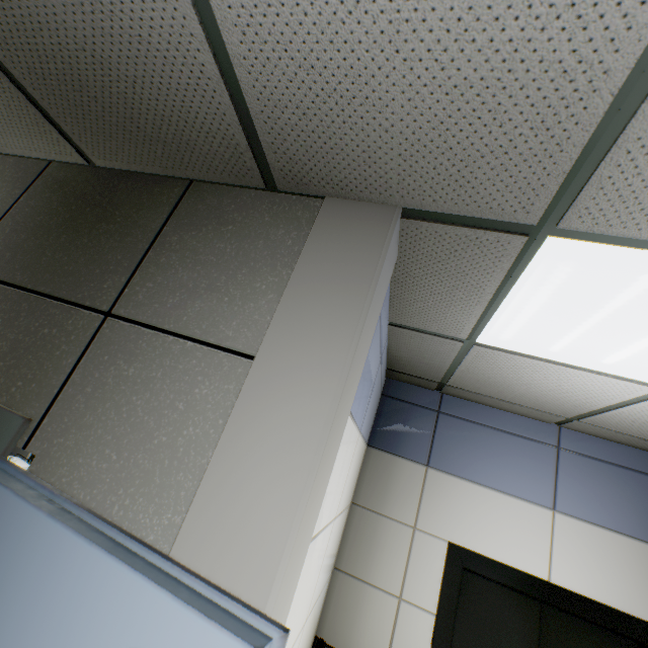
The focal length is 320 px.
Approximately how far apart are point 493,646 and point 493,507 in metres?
0.93

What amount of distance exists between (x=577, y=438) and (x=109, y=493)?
3395 mm

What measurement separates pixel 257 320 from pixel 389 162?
26.4 inches

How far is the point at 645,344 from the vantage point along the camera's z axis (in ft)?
4.70

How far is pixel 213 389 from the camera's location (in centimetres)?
103

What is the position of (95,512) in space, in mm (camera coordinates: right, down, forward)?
(-606, 501, 860)

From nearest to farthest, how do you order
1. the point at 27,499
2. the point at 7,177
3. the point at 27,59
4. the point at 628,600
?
the point at 27,499
the point at 27,59
the point at 7,177
the point at 628,600

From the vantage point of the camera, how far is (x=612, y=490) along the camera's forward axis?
8.54 ft

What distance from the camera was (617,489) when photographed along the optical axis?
2.60 m

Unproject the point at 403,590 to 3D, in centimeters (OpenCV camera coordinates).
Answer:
(63, 210, 255)

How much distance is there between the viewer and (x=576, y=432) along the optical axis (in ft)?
9.21

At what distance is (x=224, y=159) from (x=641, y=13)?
1184 mm

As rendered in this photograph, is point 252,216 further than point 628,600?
No

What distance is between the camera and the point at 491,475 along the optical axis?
2.78 m

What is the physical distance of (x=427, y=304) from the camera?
68.3 inches

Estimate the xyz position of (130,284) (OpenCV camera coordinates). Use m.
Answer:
(-0.76, -0.16, 1.28)

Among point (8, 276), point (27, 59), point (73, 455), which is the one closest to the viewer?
point (73, 455)

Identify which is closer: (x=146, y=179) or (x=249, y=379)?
(x=249, y=379)

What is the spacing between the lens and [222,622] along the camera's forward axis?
63cm

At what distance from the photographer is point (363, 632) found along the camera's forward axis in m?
2.48

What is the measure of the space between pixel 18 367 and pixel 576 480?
12.2ft

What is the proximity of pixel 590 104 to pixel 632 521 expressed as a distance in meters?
3.22

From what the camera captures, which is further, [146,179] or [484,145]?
[146,179]
